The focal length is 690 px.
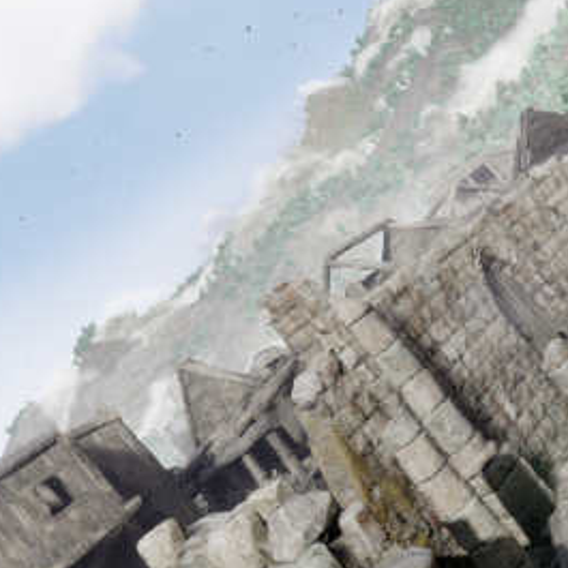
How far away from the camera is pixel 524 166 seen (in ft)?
125

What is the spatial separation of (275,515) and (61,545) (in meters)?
16.5

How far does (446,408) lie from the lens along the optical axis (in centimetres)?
1171

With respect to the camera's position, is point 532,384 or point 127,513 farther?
point 127,513

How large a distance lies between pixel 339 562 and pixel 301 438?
21.3 metres

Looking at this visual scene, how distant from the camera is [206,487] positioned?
1109 inches

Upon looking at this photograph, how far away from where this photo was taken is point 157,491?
78.5ft

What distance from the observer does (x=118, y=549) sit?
2261cm

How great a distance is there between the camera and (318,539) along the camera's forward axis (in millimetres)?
5203

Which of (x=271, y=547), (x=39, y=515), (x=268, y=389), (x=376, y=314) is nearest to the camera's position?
(x=271, y=547)

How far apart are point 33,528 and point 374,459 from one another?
39.6 feet

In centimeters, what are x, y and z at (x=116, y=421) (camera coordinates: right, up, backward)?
(-512, -432, -2443)

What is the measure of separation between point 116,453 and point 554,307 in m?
15.0

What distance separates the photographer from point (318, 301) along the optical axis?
11886 mm

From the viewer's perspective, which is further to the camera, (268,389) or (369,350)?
(268,389)

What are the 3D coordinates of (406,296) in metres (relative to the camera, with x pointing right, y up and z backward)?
(2.47, -0.22, -13.35)

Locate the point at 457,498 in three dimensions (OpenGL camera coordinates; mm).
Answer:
(2212, -2634, -8559)

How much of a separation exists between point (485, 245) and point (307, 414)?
6.29 metres

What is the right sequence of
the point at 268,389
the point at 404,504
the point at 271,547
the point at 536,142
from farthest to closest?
the point at 536,142 > the point at 268,389 > the point at 404,504 > the point at 271,547

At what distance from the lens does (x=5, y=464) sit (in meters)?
20.4

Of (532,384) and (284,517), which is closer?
(284,517)

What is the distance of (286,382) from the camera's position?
24092mm

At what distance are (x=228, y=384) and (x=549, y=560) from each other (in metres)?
19.0
